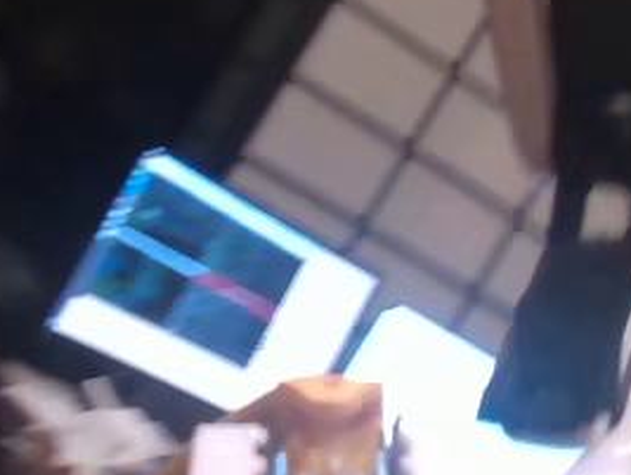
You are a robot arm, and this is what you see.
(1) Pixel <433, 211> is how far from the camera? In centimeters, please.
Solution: From where the picture was taken, pixel <433, 211> is about 286.7 cm away.
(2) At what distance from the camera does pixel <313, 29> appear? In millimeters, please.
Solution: Pixel <313, 29> lies at roughly 3037 mm from the camera.
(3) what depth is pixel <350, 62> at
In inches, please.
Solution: Relative to the camera, pixel <350, 62> sits at a depth of 117.2 in.
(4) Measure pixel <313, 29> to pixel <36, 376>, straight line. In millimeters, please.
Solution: Measured point to point, pixel <313, 29> and pixel <36, 376> are 1129 mm apart.
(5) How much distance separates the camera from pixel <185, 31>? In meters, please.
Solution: The distance between the lens and pixel <185, 31> is 3.171 m.
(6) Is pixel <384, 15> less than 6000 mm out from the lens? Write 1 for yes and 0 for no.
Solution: 1
